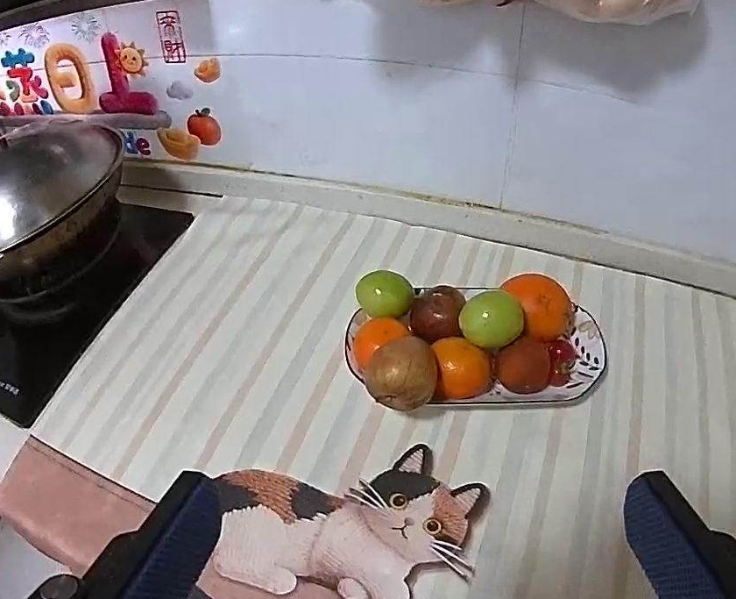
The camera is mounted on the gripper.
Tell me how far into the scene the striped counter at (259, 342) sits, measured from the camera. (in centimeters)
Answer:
60.1 centimeters or so.
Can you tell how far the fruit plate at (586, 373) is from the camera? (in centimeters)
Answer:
Maybe 52.3 centimeters.
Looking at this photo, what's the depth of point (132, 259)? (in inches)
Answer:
Maybe 28.3 inches.
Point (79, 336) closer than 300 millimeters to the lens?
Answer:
No
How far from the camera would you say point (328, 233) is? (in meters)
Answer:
Its depth is about 0.735 meters.
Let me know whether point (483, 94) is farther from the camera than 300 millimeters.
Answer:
Yes
